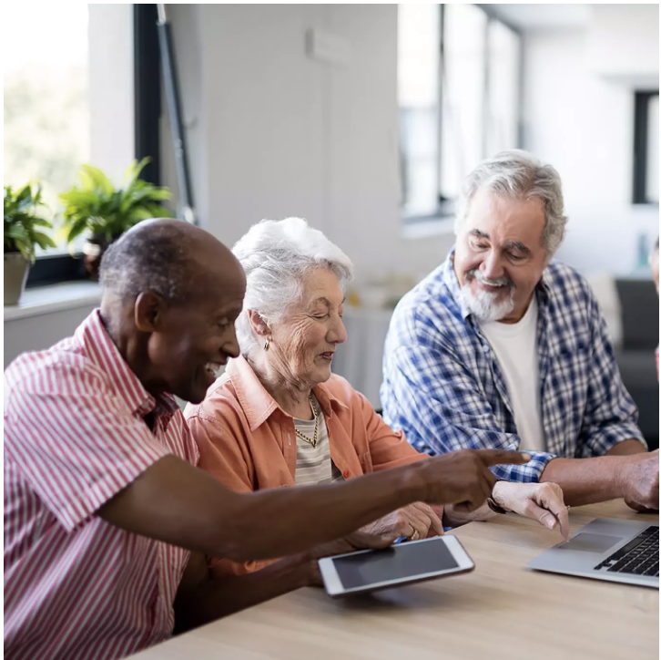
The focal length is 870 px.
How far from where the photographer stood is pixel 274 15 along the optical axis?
396 centimetres

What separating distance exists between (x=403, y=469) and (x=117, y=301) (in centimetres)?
43

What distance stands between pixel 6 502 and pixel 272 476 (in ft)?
1.77

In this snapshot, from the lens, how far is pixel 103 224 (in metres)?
2.90

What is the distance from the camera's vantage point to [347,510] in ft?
3.49

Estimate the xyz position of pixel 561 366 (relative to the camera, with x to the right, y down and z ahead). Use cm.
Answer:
(55, 9, 207)

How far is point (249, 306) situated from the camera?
1659 millimetres

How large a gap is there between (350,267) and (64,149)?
1.80 metres

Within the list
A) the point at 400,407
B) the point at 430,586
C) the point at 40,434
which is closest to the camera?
the point at 40,434

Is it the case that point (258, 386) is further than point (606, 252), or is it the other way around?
point (606, 252)

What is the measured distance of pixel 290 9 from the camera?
13.5 feet

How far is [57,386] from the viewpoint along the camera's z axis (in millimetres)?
1049

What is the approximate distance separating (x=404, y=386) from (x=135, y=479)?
1005mm

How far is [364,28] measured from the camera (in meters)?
4.80

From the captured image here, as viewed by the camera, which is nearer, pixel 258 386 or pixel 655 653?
pixel 655 653

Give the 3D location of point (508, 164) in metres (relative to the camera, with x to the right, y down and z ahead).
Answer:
(0.41, -0.38, 2.03)

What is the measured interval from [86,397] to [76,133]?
235 centimetres

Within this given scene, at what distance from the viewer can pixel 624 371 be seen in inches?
170

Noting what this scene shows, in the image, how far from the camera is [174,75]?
328 centimetres

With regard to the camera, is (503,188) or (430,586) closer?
(430,586)

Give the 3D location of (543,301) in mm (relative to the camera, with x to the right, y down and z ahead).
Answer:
(518, -70, 2127)

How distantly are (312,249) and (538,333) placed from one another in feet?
2.37

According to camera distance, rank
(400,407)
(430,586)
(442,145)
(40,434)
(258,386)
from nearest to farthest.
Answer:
(40,434) → (430,586) → (258,386) → (400,407) → (442,145)
